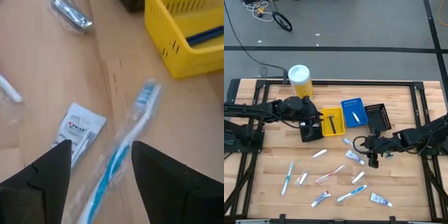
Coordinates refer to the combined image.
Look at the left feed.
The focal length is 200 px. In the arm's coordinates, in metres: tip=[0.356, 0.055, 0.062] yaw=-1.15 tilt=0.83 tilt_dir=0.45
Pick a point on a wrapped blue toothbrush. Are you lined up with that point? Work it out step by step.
Wrapped blue toothbrush: at (120, 152)
Spot straight below the gripper: (101, 174)
Offset right in the image: about 0.018 m
Offset up in the image: about 0.019 m
Image right, in the arm's axes = (cos(yaw), sin(yaw)) = (cos(-1.15), sin(-1.15)) = (0.408, -0.913)
Image up, in the arm's axes = (-sin(yaw), cos(yaw)) = (0.913, 0.408)
Move = offset right * image right + offset up * image up = 0.018 * (0.408, -0.913) + 0.019 * (0.913, 0.408) = (0.025, -0.009) m
New position = tip + move = (0.356, 0.055) + (0.025, -0.009) = (0.381, 0.046) m
Distance to move = sqrt(0.025^2 + (-0.009)^2) = 0.027 m
Lined up (within 0.02 m)? 0.027 >= 0.02, so no
